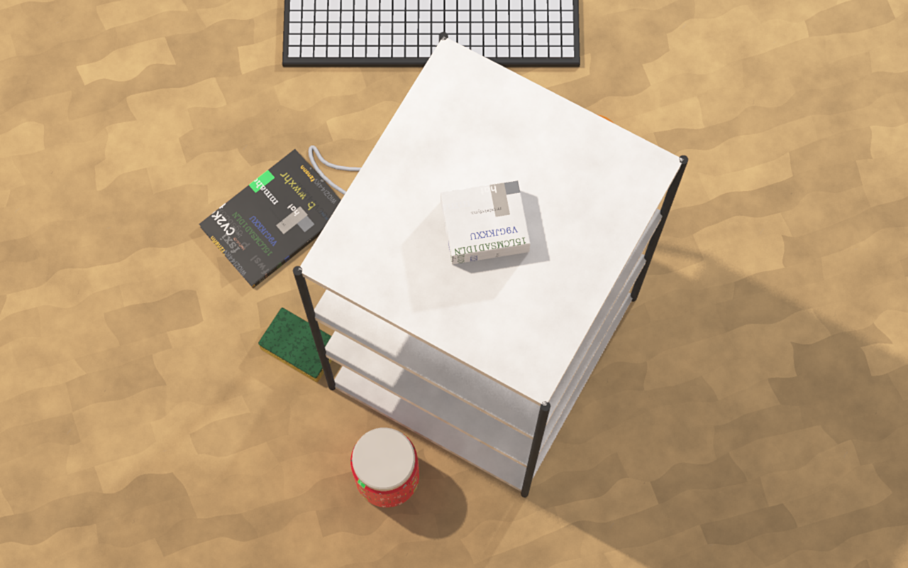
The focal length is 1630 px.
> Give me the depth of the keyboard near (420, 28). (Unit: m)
2.39 m
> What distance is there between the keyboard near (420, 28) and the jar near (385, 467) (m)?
0.68 m
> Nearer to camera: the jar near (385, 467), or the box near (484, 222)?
The box
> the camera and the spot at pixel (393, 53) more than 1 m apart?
Yes
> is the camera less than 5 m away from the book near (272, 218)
Yes
